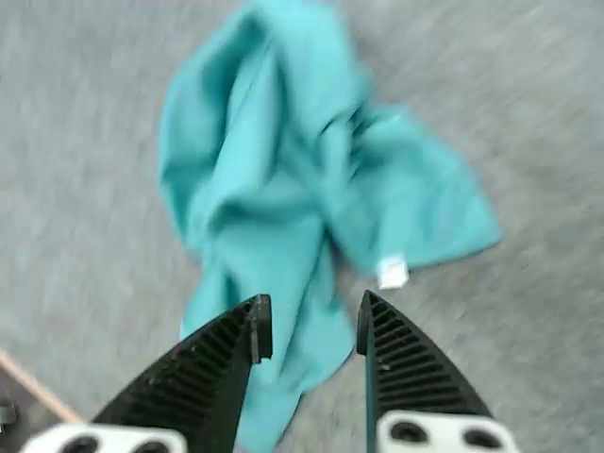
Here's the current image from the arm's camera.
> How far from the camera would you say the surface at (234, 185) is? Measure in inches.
That's 10.0 inches.
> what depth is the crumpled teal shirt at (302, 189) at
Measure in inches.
It's roughly 9.9 inches from the lens.
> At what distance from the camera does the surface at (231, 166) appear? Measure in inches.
It's about 9.9 inches away.
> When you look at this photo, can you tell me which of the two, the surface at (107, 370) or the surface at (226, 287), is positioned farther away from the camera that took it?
The more distant is the surface at (107, 370).
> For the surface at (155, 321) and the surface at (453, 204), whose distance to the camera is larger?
the surface at (155, 321)
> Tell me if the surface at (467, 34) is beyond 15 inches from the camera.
no
